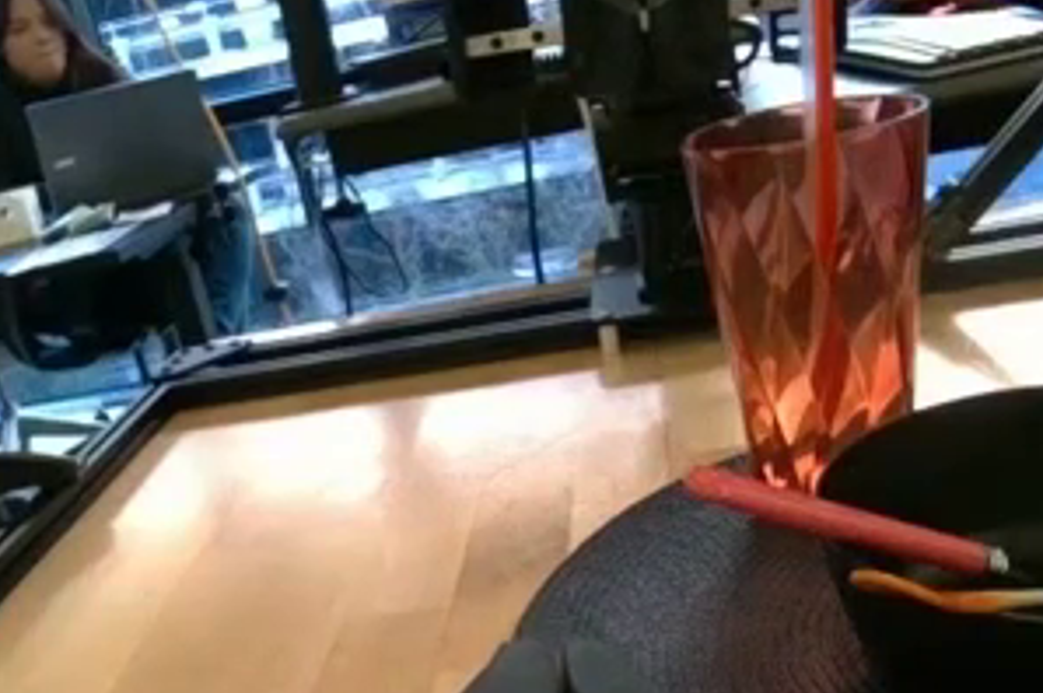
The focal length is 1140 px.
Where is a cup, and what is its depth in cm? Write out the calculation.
Location: (824, 323)
Edge pixels: (718, 312), (918, 279)
Size in the image = √((918 − 718)² + (312 − 279)²) = 203 px
Actual size ≈ 7.6 cm
Depth = focal length × actual size ÷ size in the image = 1140 × 7.6 ÷ 203 = 42.7 cm
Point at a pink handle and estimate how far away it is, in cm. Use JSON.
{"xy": [775, 505], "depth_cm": 34.8}
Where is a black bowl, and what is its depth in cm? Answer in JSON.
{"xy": [1034, 470], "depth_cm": 41.7}
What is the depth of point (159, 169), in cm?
230.5
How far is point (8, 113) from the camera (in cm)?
252.4
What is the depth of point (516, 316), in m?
0.804
